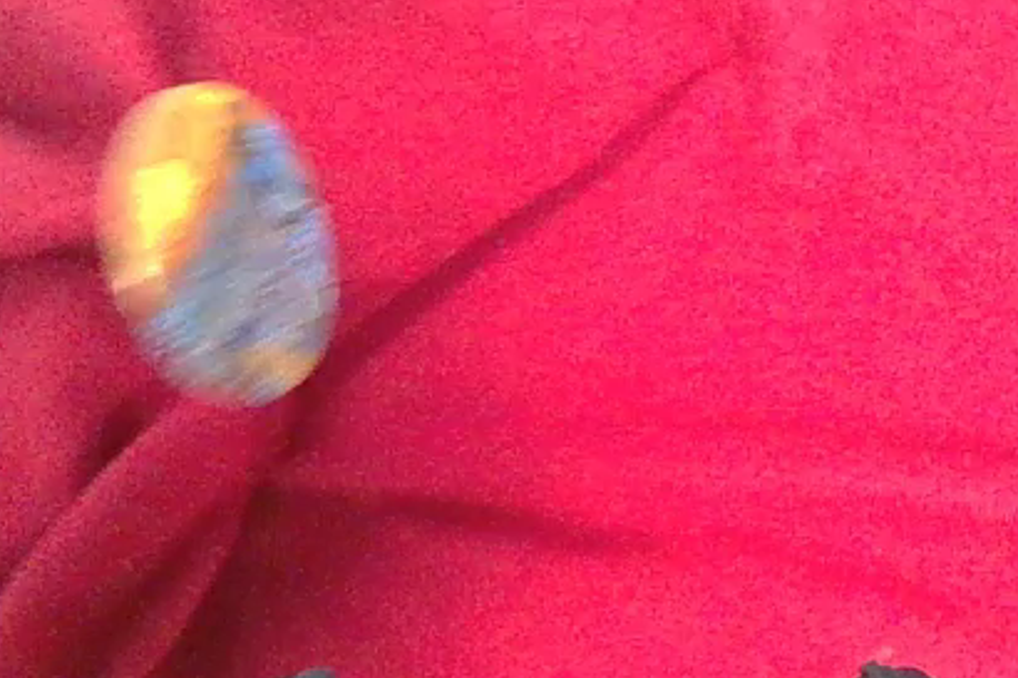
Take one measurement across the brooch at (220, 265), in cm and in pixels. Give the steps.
Actual size ~ 4.4 cm
Edge pixels: (185, 84), (248, 403)
Apparent size = sqrt((248 - 185)**2 + (403 - 84)**2) = 325 px
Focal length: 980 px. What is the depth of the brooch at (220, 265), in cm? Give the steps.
Distance = focal length * actual size / apparent size = 980 * 4.4 / 325 = 13.3 cm
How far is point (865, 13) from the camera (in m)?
0.209
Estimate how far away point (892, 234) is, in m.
0.197
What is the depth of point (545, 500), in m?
0.182
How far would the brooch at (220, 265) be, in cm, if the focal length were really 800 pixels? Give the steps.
Distance = focal length * actual size / apparent size = 800 * 4.4 / 325 = 10.8 cm
